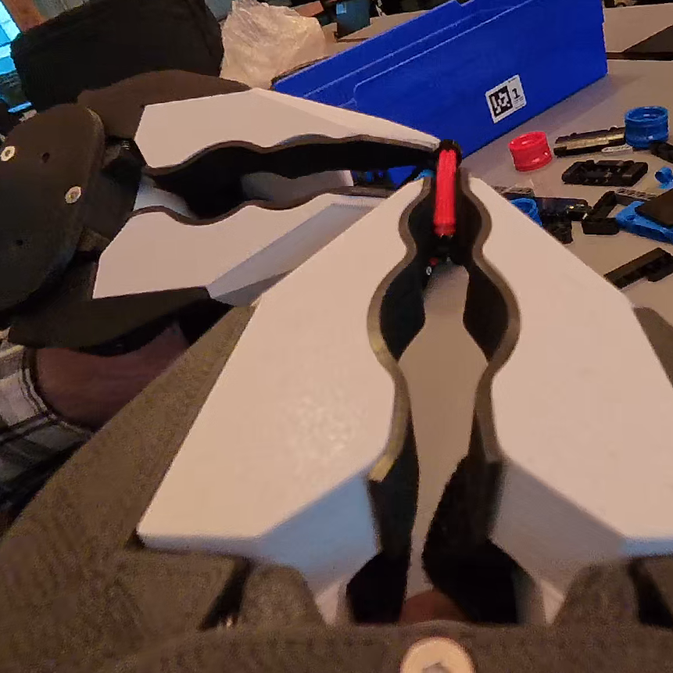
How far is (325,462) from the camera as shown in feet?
0.245

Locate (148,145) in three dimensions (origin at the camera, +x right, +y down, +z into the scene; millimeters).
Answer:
(-57, -61, 203)

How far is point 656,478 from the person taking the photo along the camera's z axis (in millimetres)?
67

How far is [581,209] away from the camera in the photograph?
0.366m

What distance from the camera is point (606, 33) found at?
0.680m

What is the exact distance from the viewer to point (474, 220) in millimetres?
115

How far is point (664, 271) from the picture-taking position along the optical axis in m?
0.291

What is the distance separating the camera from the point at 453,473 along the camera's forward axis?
255mm

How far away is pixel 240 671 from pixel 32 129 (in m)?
0.220

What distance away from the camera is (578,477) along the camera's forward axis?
2.72 inches

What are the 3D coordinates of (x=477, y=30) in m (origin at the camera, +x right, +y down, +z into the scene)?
(0.119, -0.257, 0.482)

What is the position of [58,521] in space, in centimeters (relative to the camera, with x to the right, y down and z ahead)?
(-2.7, 1.8, 7.5)

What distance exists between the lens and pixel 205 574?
68 millimetres
